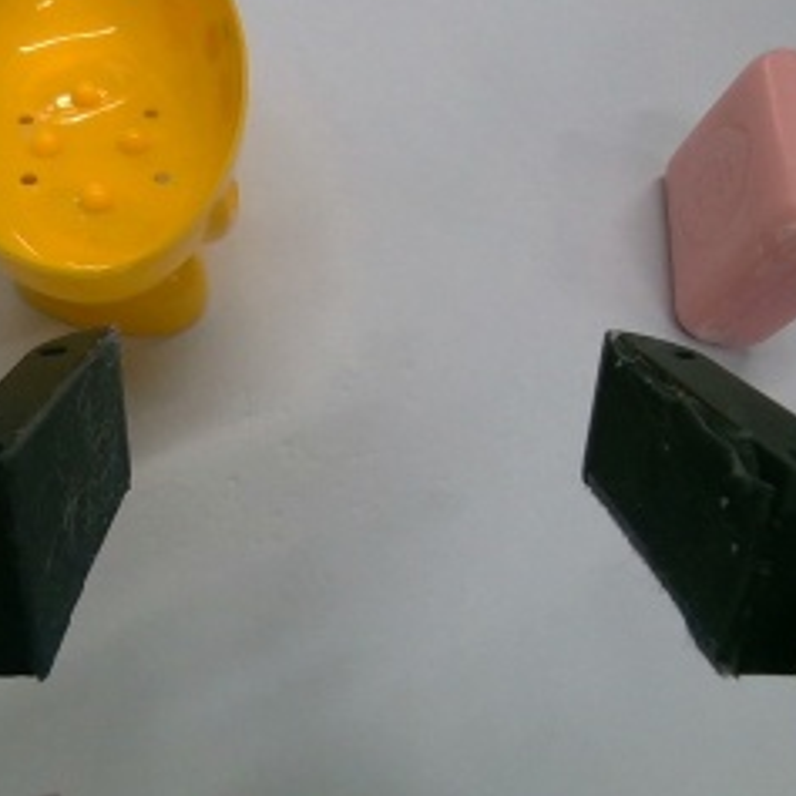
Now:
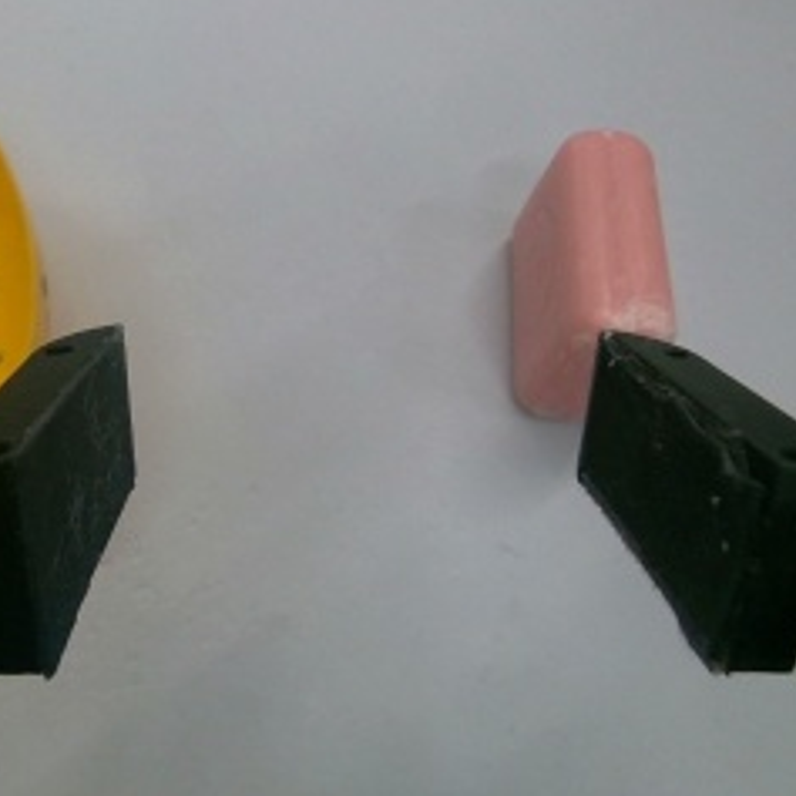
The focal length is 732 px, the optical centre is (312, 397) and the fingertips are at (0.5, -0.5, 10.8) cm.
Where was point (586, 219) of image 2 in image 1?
[786, 123]
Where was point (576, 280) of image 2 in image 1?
[779, 174]
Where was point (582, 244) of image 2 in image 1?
[783, 144]
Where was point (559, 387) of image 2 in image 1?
[741, 296]
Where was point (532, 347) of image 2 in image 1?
[705, 259]
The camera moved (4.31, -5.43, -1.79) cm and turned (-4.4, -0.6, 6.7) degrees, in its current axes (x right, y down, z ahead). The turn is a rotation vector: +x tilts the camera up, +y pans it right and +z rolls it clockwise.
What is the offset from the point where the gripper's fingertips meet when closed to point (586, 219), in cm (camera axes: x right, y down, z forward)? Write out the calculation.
Match in image 1: (786, 123)
Lens distortion: small
With the camera's turn undone = (786, 123) rotated by (4.4, 0.6, -6.7) degrees = (774, -2)
Disparity in y = -2 - 219 = -221 px
Pixels from centre = -2 - 397 = -399 px
Depth = (focal length × move down - pixels from centre × move ahead) / disparity = (732 × (-5.43) - (-399) × (-1.79)) / (-221) = (-3974.76 - 714.21) / (-221) = -4688.97 / (-221) = 21.2 cm
Right of the camera = (x - centre x) × depth / focal length = (586 - 312) × 21.2 / 732 = 7.9 cm
Down from the camera = (y - centre y) × depth / focal length = (219 - 397) × 21.2 / 732 = -5.2 cm
From the fingertips = (right, down, depth) - fingertips = (7.9, -5.2, 21.2) - (0.5, -0.5, 10.8) = (7.4, -4.7, 10.4) cm
Is that point where the fingertips would close? no
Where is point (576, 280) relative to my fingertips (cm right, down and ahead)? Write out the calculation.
Match in image 1: (779, 174)
Lens distortion: small
With the camera's turn undone = (779, 174) rotated by (4.4, 0.6, -6.7) degrees = (770, 53)
Disparity in y = 53 - 280 = -227 px
Pixels from centre = 53 - 397 = -344 px
Depth = (focal length × move down - pixels from centre × move ahead) / disparity = (732 × (-5.43) - (-344) × (-1.79)) / (-227) = (-3974.76 - 615.76) / (-227) = -4590.52 / (-227) = 20.2 cm
Right of the camera = (x - centre x) × depth / focal length = (576 - 312) × 20.2 / 732 = 7.3 cm
Down from the camera = (y - centre y) × depth / focal length = (280 - 397) × 20.2 / 732 = -3.2 cm
From the fingertips = (right, down, depth) - fingertips = (7.3, -3.2, 20.2) - (0.5, -0.5, 10.8) = (6.8, -2.7, 9.4) cm
Is that point where the fingertips would close? no
